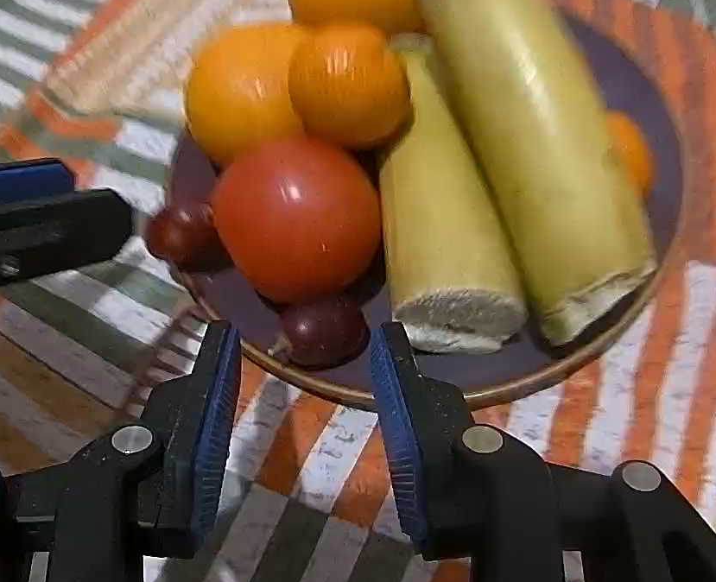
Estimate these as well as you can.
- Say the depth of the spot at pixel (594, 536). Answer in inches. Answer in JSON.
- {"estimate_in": 2.8}
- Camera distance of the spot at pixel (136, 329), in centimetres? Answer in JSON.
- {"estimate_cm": 17.1}
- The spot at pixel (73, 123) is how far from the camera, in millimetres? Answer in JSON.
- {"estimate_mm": 228}
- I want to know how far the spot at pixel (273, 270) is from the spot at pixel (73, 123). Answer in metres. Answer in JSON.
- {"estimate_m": 0.161}
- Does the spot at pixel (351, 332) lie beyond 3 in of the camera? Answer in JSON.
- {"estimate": true}
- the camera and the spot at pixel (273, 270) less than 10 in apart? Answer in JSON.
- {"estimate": true}
